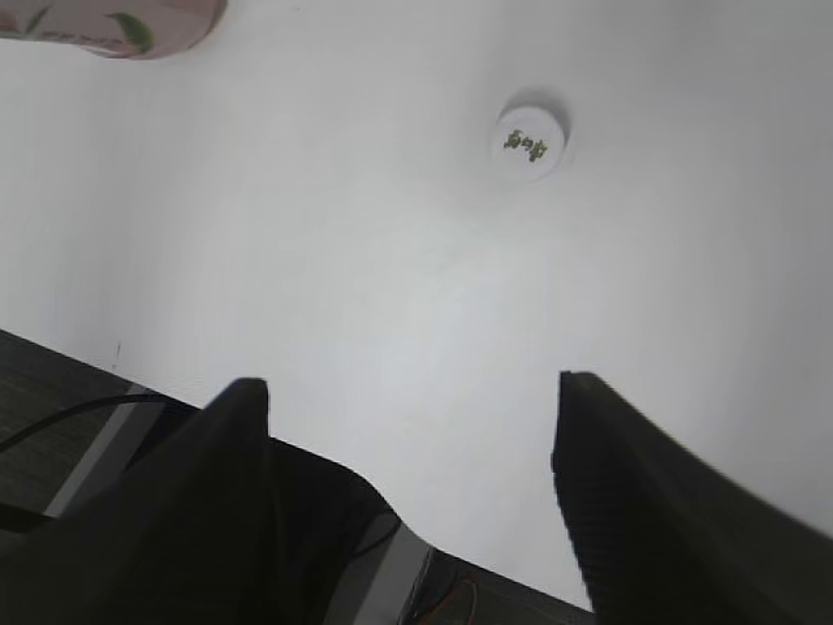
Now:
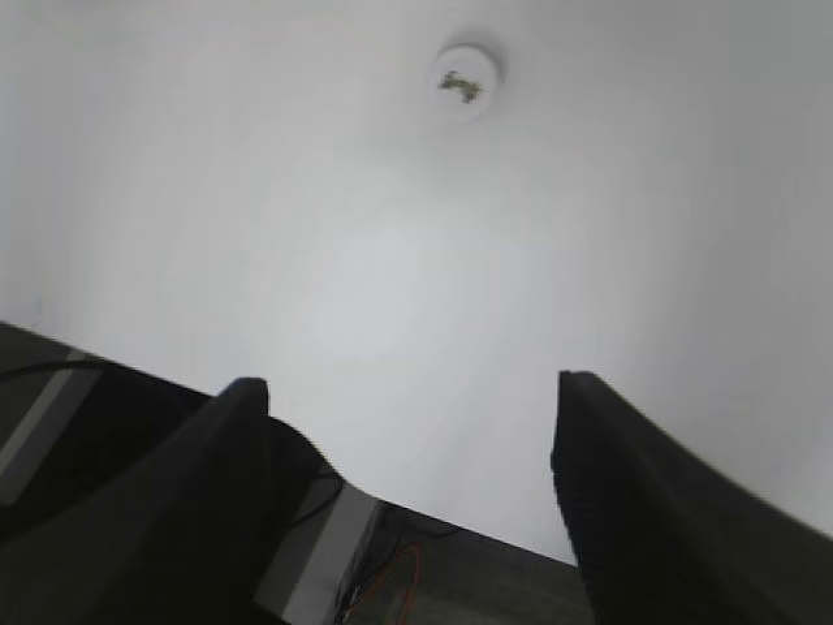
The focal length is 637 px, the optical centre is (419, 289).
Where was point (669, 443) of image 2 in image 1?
on the gripper
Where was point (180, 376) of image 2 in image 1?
hidden
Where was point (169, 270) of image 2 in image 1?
[240, 320]
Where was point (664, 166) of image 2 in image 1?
[736, 221]
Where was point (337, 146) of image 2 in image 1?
[402, 203]
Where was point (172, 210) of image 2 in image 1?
[243, 264]
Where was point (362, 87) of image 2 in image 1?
[426, 147]
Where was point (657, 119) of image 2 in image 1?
[728, 175]
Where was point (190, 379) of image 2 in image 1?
hidden
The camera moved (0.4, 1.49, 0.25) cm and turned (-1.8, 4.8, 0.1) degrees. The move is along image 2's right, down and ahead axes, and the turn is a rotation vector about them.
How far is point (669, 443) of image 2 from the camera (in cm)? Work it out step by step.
In image 1: it moves with the camera, so can't triangulate
Depth ~ 9.2 cm
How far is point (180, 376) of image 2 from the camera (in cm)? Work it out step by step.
In image 1: hidden, so can't triangulate
Depth ~ 31.4 cm
